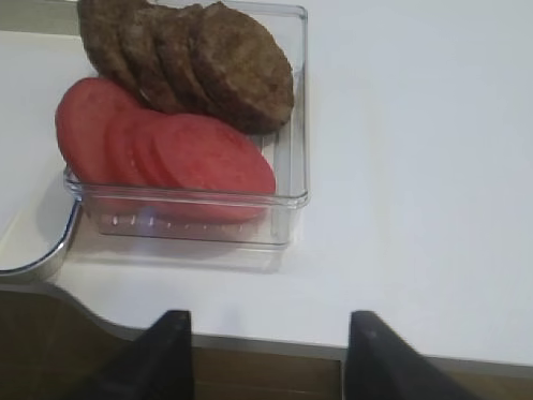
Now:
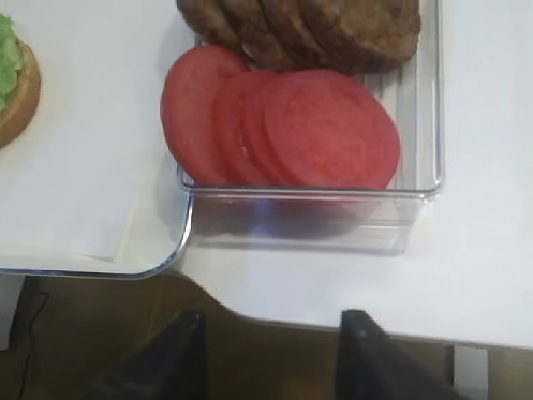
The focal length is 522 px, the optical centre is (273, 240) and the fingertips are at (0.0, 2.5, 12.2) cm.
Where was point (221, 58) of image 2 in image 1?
[119, 94]
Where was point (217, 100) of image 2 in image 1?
[111, 123]
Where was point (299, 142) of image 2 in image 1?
[186, 161]
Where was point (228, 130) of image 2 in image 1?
[120, 146]
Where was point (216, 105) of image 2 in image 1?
[110, 127]
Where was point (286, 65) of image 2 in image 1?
[178, 110]
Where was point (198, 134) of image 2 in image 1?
[90, 144]
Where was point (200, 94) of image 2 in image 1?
[96, 114]
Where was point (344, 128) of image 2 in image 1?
[227, 161]
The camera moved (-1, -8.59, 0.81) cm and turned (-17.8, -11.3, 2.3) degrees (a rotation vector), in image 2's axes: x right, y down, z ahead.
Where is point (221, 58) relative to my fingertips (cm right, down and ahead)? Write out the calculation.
Match in image 1: (119, 94)
Lens distortion: small
Without the rotation = (119, 94) rotated by (17.8, 11.3, -2.3) degrees = (203, -88)
Disparity in y = -88 - 58 = -146 px
Pixels from centre = -88 - 240 = -328 px
Depth = (focal length * move down - pixels from centre * move ahead) / disparity = (522 * (-8.59) - (-328) * 0.81) / (-146) = (-4483.98 - (-265.68)) / (-146) = -4218.3 / (-146) = 28.9 cm
Right of the camera = (x - centre x) * depth / focal length = (221 - 273) * 28.9 / 522 = -2.9 cm
Down from the camera = (y - centre y) * depth / focal length = (58 - 240) * 28.9 / 522 = -10.1 cm
From the fingertips = (right, down, depth) - fingertips = (-2.9, -10.1, 28.9) - (0.0, 2.5, 12.2) = (-2.9, -12.6, 16.7) cm
Between the fingers? no
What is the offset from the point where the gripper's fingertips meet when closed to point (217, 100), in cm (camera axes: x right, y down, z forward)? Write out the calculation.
Match in image 1: (111, 123)
Lens distortion: small
Without the rotation = (111, 123) rotated by (17.8, 11.3, -2.3) degrees = (198, -52)
Disparity in y = -52 - 100 = -152 px
Pixels from centre = -52 - 240 = -292 px
Depth = (focal length * move down - pixels from centre * move ahead) / disparity = (522 * (-8.59) - (-292) * 0.81) / (-152) = (-4483.98 - (-236.52)) / (-152) = -4247.46 / (-152) = 27.9 cm
Right of the camera = (x - centre x) * depth / focal length = (217 - 273) * 27.9 / 522 = -3.0 cm
Down from the camera = (y - centre y) * depth / focal length = (100 - 240) * 27.9 / 522 = -7.5 cm
From the fingertips = (right, down, depth) - fingertips = (-3.0, -7.5, 27.9) - (0.0, 2.5, 12.2) = (-3.0, -10.0, 15.7) cm
Between the fingers? no
